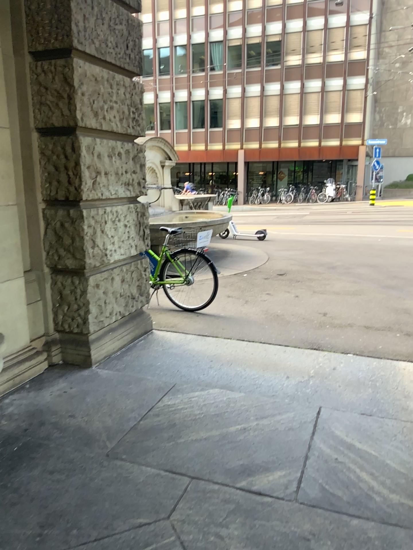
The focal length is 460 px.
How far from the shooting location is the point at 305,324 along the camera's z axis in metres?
4.47

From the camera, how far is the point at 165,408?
2.83 metres

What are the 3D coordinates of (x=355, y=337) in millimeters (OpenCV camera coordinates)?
(1352, 620, 4129)

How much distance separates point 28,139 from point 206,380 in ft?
6.99

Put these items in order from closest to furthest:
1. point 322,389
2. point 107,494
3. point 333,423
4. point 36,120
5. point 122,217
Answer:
1. point 107,494
2. point 333,423
3. point 322,389
4. point 36,120
5. point 122,217

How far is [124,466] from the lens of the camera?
2.27 metres

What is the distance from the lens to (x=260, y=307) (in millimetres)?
4988

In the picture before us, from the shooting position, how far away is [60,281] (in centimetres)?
354

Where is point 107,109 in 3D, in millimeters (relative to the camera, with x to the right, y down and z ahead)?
(-748, -1217, 3477)

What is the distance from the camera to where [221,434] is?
100 inches

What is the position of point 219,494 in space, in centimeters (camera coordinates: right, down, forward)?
(6, 102, 207)

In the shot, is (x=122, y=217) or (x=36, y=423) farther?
(x=122, y=217)

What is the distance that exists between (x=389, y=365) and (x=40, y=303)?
271 centimetres

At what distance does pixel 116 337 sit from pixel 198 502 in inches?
78.5

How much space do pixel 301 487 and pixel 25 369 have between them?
6.79ft

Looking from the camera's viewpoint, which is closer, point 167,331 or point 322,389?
point 322,389

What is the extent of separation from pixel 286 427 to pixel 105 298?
5.90ft

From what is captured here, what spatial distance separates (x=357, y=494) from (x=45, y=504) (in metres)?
1.40

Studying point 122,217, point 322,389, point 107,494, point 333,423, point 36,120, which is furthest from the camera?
point 122,217

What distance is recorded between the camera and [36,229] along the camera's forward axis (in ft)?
11.2

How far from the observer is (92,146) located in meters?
3.38

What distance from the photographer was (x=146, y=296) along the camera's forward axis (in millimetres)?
4168

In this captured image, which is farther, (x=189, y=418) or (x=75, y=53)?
(x=75, y=53)
